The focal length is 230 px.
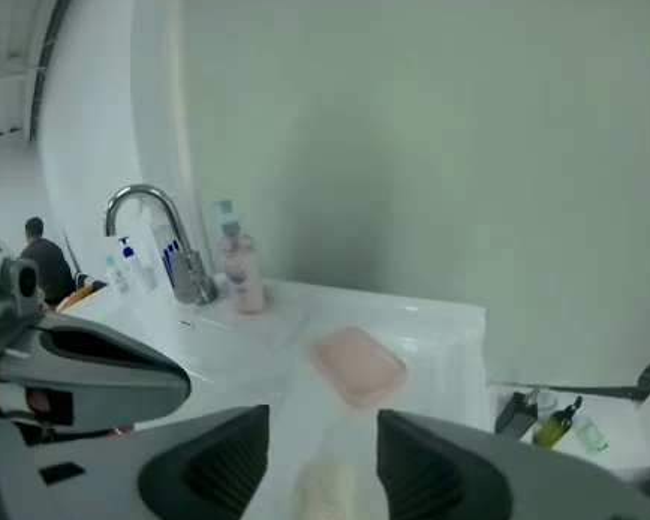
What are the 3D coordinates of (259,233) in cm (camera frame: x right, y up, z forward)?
(-17.9, 7.7, 61.8)

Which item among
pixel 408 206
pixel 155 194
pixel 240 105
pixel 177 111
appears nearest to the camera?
pixel 155 194

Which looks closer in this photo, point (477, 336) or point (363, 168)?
point (477, 336)

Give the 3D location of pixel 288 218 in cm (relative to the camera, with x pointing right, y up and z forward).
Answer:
(-9.1, 10.6, 56.8)

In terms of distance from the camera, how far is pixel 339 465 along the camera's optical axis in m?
0.145

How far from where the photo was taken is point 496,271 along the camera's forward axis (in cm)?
41.7

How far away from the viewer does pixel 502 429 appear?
35.7cm

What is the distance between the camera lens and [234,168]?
58.2cm

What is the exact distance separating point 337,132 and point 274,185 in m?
0.195

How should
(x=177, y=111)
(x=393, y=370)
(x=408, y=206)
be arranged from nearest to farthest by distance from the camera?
(x=393, y=370) → (x=408, y=206) → (x=177, y=111)

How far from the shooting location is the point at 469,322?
0.855ft

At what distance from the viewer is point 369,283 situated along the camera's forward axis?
0.538m

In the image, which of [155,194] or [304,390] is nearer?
[304,390]

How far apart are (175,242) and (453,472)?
49.8 centimetres

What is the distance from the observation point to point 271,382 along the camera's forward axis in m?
0.314

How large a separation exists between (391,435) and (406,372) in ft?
0.643

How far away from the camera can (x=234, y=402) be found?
1.112 feet

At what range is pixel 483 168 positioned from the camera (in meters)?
0.371

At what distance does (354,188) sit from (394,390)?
1.309 feet

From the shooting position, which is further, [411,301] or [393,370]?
[411,301]

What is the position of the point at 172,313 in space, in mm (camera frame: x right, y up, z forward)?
(-328, -106, 423)

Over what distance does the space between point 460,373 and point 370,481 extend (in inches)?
6.21

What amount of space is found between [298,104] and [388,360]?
53.1 cm
